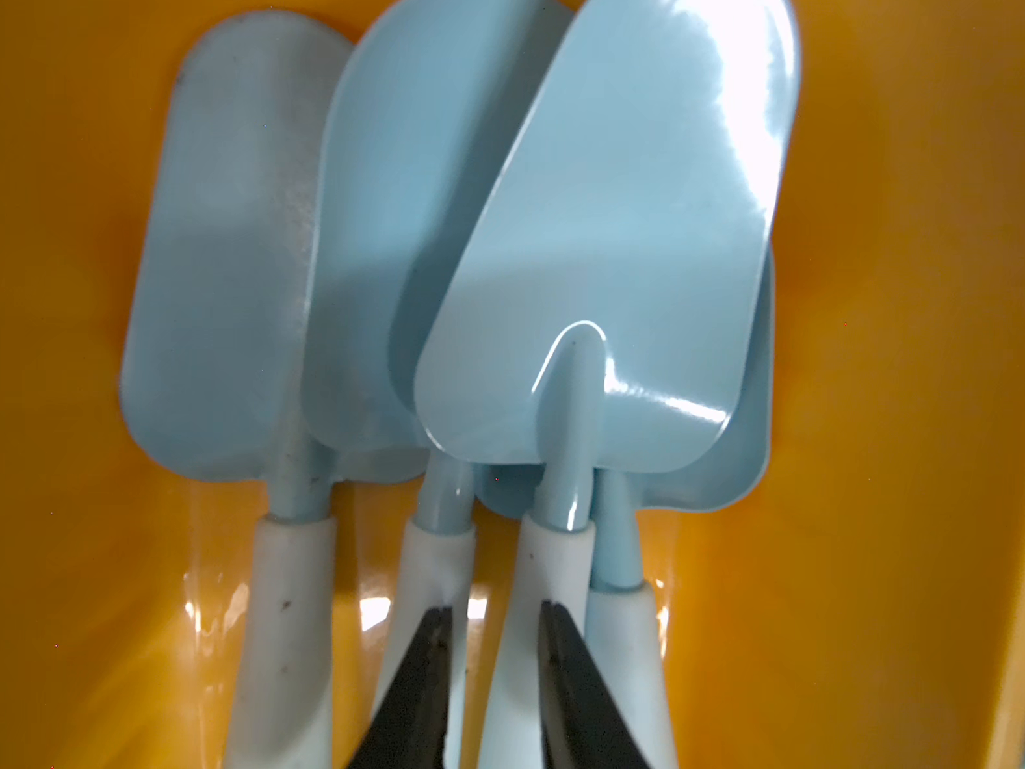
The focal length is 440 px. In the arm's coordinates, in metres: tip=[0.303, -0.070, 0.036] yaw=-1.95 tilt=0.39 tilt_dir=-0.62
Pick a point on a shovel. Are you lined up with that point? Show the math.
Shovel: at (215, 332)
Going straight down, the gripper lands at: (496, 623)
Gap right in the image ~ -0.060 m
Gap up in the image ~ 0.059 m
Image right, in the arm's axes = (cos(yaw), sin(yaw)) = (cos(-1.95), sin(-1.95)) = (-0.370, -0.929)
Image up, in the arm's axes = (-sin(yaw), cos(yaw)) = (0.929, -0.370)
Move = gap right * image right + gap up * image up = -0.060 * (-0.370, -0.929) + 0.059 * (0.929, -0.370) = (0.077, 0.034) m
Target = tip + move = (0.303, -0.070) + (0.077, 0.034) = (0.380, -0.036) m
Length of the move = sqrt(0.077**2 + 0.034**2) = 0.084 m
Lined up (within 0.02 m)? 0.084 >= 0.02, so no
